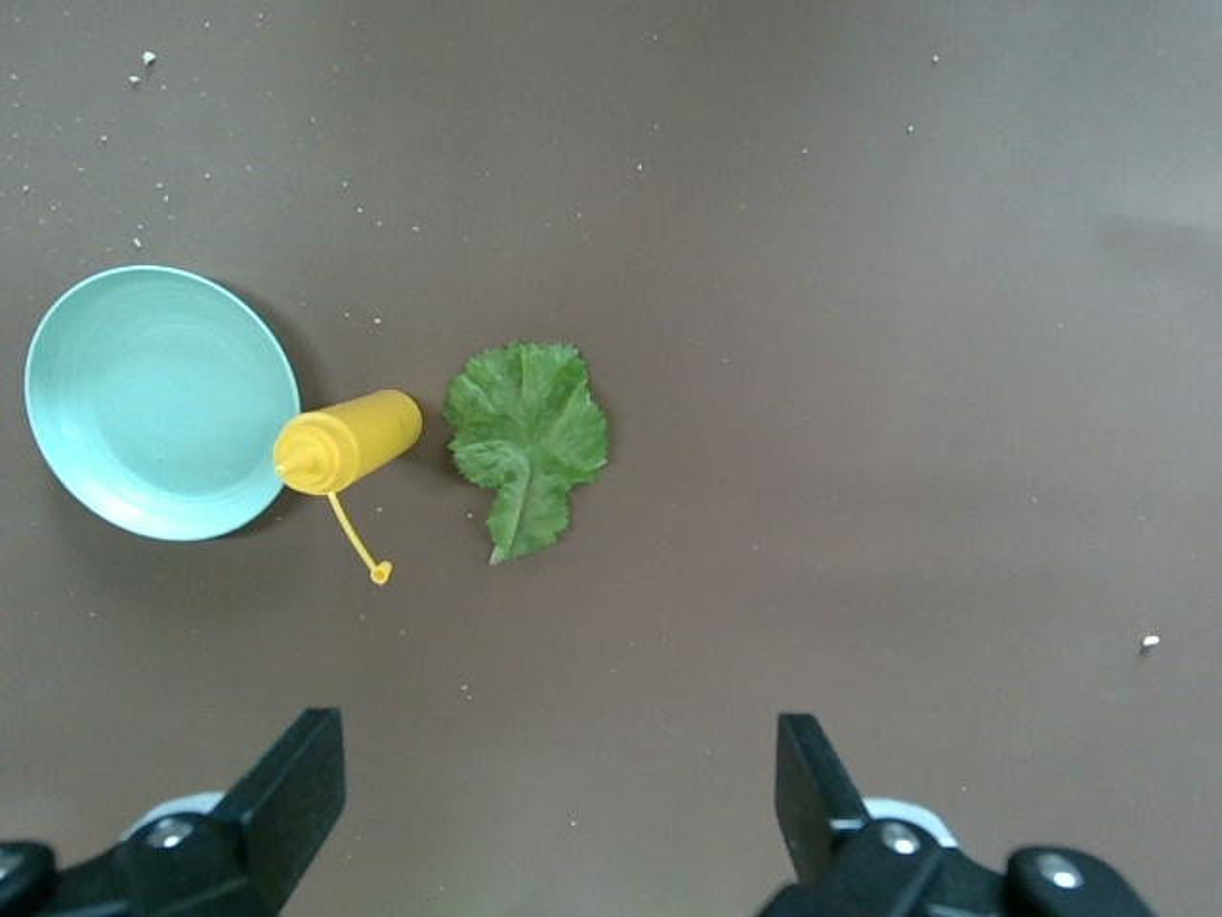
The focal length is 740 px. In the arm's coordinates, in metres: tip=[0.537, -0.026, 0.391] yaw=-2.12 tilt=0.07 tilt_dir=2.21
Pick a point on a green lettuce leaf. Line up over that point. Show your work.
Green lettuce leaf: at (527, 425)
Spot straight below the gripper: (610, 445)
Error right in the image ≈ -0.059 m
Error up in the image ≈ 0.018 m
Image right, in the arm's axes = (cos(yaw), sin(yaw)) = (cos(-2.12), sin(-2.12)) = (-0.522, -0.853)
Image up, in the arm's axes = (-sin(yaw), cos(yaw)) = (0.853, -0.522)
Move = error right × image right + error up × image up = -0.059 × (-0.522, -0.853) + 0.018 × (0.853, -0.522) = (0.046, 0.041) m
New position = tip + move = (0.537, -0.026) + (0.046, 0.041) = (0.583, 0.015) m
Distance to move = √(0.046² + 0.041²) = 0.062 m
Lined up to begin with (within 0.02 m)? 0.062 ≥ 0.02, so no
